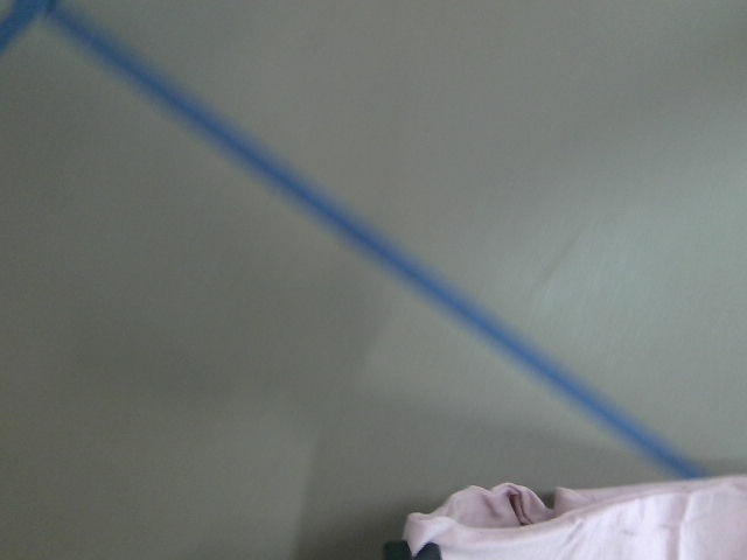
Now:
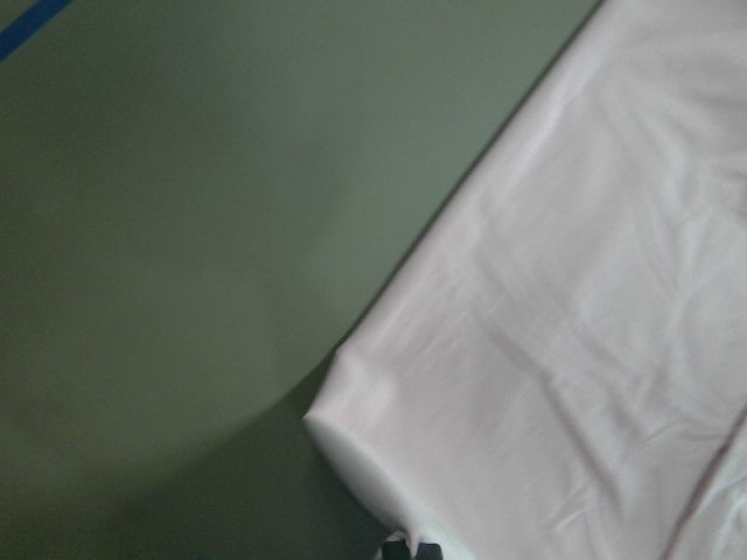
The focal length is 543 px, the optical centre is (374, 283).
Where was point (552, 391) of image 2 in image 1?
out of view
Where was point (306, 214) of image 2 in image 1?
out of view
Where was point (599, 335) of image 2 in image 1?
out of view
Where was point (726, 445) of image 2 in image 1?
out of view
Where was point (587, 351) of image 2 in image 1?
out of view
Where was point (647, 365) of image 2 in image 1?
out of view
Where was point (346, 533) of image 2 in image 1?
out of view
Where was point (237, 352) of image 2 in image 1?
out of view
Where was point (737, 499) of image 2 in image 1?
out of view
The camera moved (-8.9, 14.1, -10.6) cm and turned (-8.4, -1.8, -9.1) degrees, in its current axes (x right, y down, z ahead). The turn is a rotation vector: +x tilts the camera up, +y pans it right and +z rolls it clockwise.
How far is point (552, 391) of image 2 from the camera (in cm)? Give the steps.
Match in image 1: out of view, so can't triangulate
Depth by eye ≈ 33.7 cm
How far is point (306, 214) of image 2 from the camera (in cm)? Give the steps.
Match in image 1: out of view, so can't triangulate
Depth by eye ≈ 30.6 cm
